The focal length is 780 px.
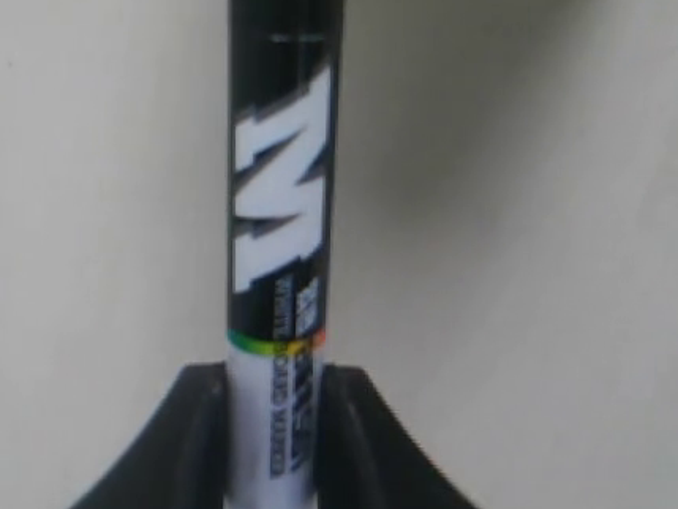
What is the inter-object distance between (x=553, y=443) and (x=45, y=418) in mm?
111

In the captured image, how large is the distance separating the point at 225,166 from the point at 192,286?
0.027 metres

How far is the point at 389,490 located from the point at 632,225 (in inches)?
2.93

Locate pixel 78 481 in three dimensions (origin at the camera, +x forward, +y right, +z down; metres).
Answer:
(0.179, -0.060, 0.052)

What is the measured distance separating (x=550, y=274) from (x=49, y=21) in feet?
0.362

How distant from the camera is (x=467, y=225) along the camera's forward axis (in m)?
0.143

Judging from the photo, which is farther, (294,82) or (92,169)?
(92,169)

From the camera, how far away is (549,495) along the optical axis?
0.151 metres

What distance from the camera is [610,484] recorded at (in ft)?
0.484

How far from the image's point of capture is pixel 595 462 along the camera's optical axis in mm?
147

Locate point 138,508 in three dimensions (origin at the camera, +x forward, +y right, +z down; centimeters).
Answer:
(7.8, -2.0, 2.5)

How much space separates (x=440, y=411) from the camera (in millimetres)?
153

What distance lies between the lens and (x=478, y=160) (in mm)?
140

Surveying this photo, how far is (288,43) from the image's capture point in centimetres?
8.2

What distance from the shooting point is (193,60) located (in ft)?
0.489

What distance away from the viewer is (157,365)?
6.56 inches

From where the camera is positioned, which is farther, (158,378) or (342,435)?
(158,378)

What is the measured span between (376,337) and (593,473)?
0.045 m

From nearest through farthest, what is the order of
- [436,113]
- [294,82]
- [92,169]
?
[294,82], [436,113], [92,169]

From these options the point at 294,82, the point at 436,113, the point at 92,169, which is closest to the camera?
the point at 294,82

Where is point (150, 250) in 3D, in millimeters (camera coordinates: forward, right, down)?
(161, -39, -1)

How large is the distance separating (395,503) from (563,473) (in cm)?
7.8

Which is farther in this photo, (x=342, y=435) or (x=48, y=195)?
(x=48, y=195)
